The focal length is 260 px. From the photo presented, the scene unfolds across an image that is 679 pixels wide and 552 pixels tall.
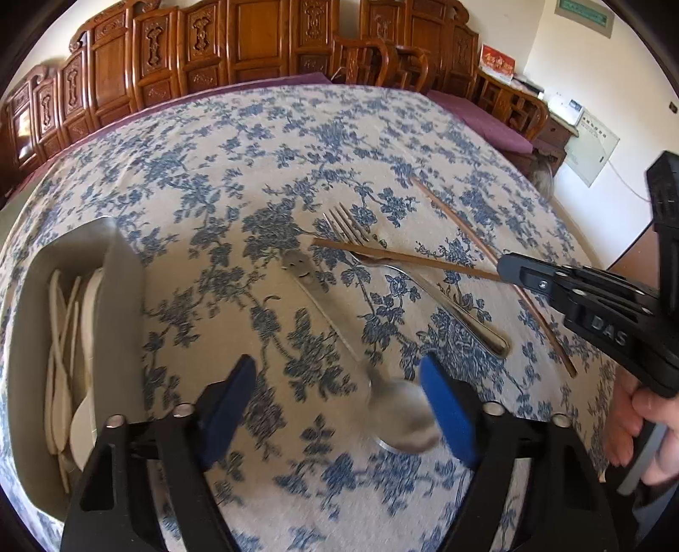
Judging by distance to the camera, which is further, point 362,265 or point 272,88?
point 272,88

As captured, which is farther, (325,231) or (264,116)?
(264,116)

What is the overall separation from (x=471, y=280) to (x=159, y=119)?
22.95 inches

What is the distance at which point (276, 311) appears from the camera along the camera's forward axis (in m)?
0.17

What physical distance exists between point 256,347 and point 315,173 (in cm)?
18.8

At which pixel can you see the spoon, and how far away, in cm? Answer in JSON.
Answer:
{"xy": [399, 408], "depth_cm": 14.3}

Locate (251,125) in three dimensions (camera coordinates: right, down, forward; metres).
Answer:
(-0.128, -0.241, 0.313)

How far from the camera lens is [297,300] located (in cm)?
17.4

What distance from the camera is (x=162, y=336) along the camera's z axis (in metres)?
0.15

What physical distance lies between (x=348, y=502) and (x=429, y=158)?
371 millimetres

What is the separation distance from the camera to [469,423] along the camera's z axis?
0.06 metres

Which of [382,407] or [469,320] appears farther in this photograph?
[469,320]

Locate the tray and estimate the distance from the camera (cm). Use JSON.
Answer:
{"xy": [123, 306], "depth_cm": 12.6}

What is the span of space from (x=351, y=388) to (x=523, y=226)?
28.6cm

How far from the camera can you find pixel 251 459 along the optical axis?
0.12 metres

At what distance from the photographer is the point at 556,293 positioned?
0.342ft

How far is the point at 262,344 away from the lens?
155 mm

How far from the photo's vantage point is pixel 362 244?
20.4 centimetres

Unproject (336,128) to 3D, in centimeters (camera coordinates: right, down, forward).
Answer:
(-0.4, -22.7, 32.1)
